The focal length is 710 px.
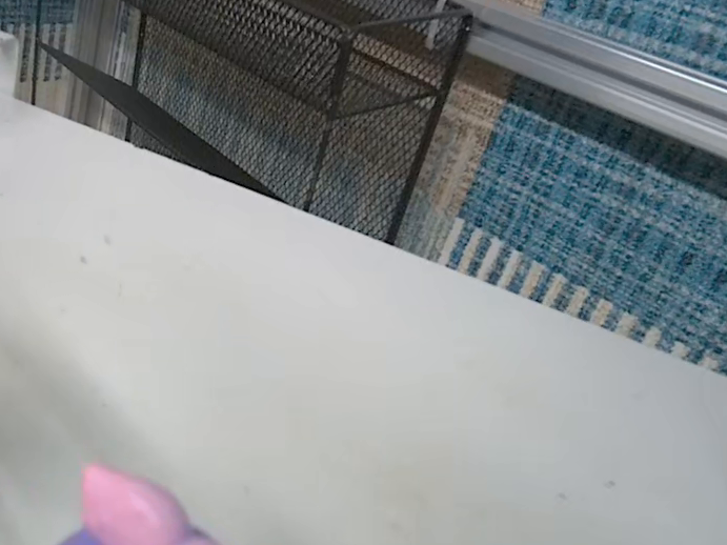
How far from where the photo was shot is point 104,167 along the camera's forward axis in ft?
0.785

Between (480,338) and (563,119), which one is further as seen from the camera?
(563,119)

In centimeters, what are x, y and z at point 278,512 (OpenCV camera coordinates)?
(-1.8, 4.5, 14.6)

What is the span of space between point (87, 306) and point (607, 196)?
40.2cm

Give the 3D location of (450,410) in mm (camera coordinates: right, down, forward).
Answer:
(19, 32, 196)

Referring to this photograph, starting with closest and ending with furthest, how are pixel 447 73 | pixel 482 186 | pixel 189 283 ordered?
pixel 189 283
pixel 447 73
pixel 482 186

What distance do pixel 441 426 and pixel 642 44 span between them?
35.3cm

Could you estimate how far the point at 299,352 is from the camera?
192 millimetres

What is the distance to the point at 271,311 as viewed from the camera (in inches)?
8.01

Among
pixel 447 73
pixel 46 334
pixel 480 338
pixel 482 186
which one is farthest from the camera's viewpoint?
pixel 482 186

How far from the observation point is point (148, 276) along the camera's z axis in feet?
0.641

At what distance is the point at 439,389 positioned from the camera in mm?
203

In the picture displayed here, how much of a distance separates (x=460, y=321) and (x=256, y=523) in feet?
0.363

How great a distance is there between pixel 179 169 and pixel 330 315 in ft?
0.288

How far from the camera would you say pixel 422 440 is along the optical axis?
18.3 cm

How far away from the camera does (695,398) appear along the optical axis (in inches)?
9.73

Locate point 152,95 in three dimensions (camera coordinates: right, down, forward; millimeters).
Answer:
(-218, -174, 709)

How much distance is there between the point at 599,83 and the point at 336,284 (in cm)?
27.7

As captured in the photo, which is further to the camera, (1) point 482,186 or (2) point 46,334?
(1) point 482,186

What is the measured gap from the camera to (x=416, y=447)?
180mm

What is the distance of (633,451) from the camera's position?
0.213 metres

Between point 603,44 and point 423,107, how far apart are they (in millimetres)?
107

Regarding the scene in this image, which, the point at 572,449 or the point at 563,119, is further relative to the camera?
the point at 563,119
